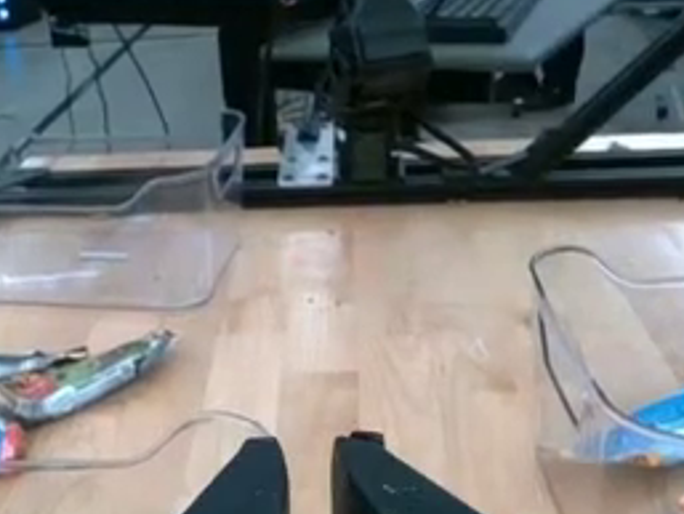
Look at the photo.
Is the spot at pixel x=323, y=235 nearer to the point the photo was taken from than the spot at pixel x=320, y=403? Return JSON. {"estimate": false}
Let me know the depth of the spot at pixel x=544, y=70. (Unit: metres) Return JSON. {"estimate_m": 1.163}
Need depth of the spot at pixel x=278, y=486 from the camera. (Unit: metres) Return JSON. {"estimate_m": 0.087}
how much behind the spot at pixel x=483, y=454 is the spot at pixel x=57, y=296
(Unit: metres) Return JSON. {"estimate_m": 0.168}
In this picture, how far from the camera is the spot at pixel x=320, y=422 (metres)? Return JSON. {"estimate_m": 0.508}
